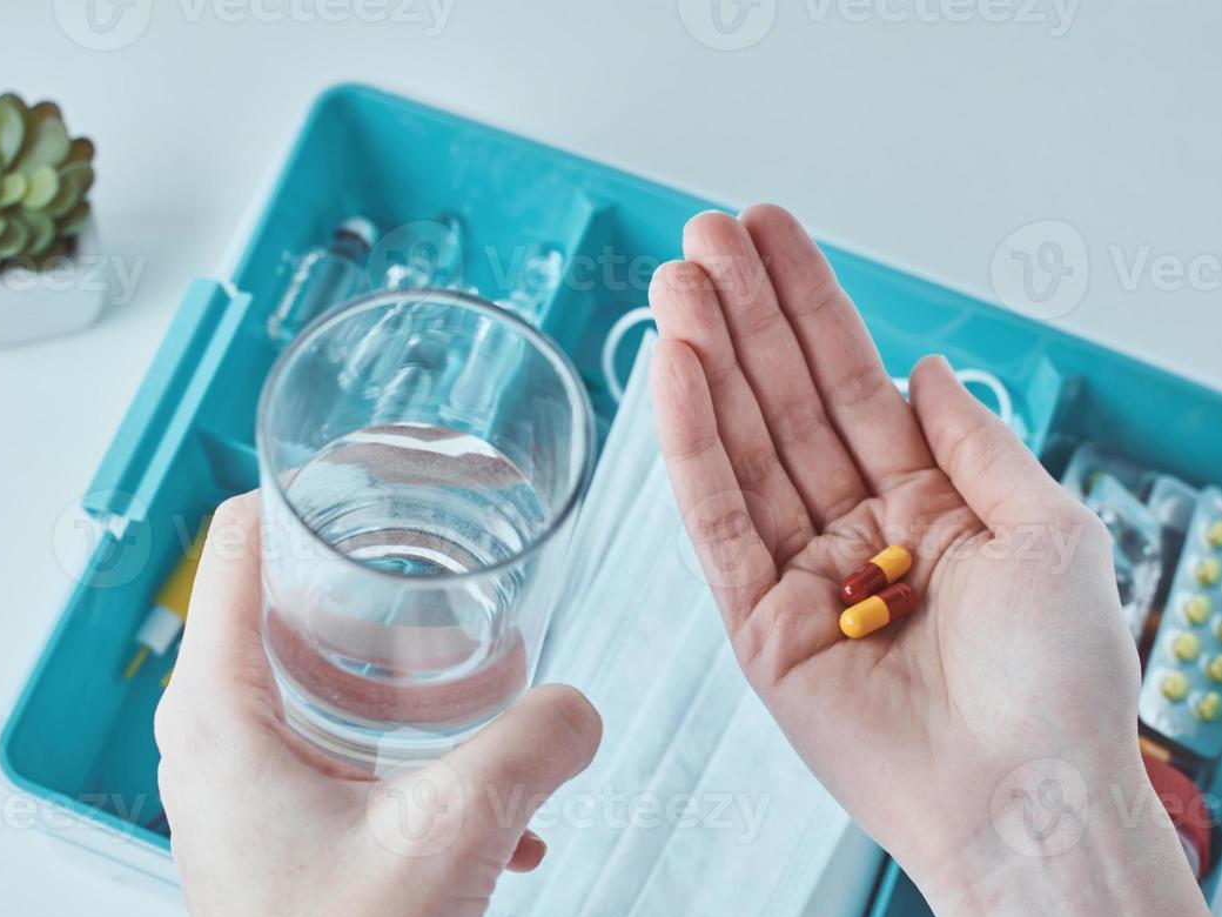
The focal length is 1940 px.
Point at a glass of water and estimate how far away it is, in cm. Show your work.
Location: (415, 517)
Edge pixels: (377, 762), (450, 293)
Size in pixels = √((450 - 377)² + (762 - 293)²) = 475 px
Real size ≈ 9.6 cm
Depth = focal length · real size / size in pixels = 1940 · 9.6 / 475 = 39.2 cm
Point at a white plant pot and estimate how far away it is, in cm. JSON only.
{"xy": [28, 299], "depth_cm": 53.7}
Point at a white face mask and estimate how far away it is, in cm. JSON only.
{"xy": [678, 801], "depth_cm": 50.3}
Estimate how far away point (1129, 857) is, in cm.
44.8
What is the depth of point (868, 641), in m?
0.46
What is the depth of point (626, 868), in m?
0.49
